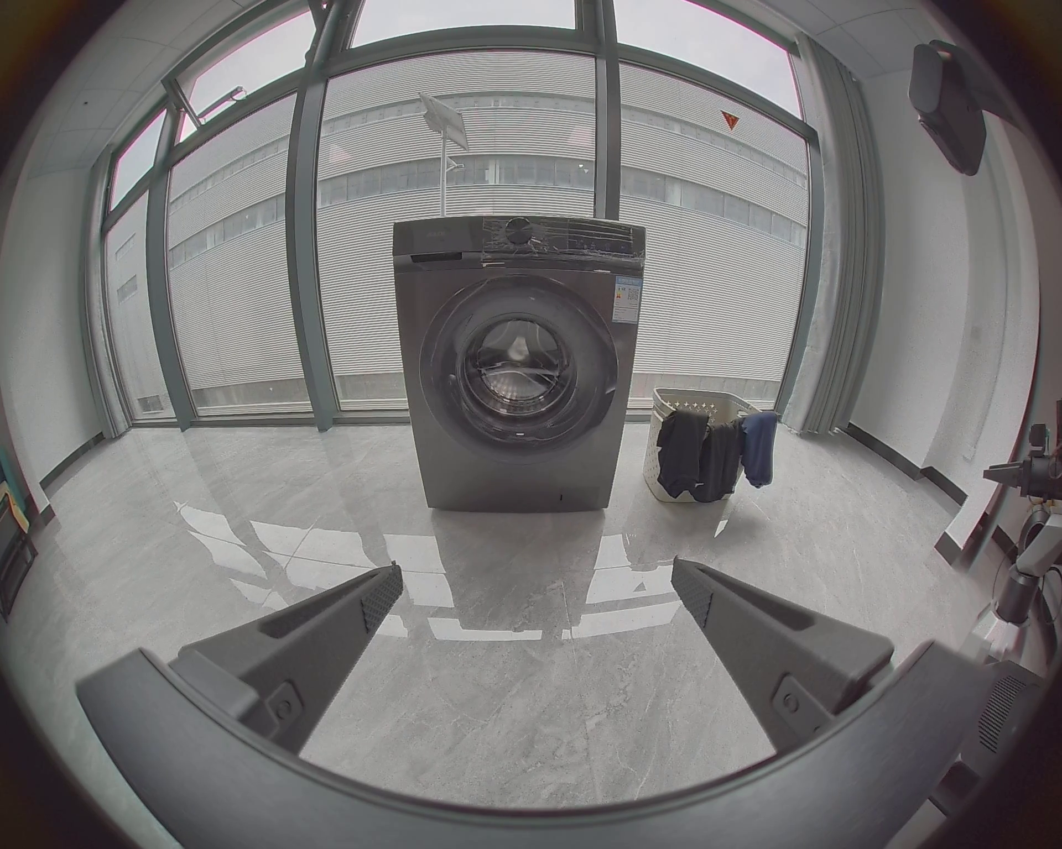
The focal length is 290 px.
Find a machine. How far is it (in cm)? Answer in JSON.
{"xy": [518, 314], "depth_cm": 63.1}
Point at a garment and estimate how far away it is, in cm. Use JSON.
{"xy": [720, 452], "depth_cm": 78.9}
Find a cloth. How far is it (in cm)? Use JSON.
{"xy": [758, 455], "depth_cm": 78.1}
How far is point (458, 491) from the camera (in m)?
0.852
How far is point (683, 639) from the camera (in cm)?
50.9
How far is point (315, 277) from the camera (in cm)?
116.7
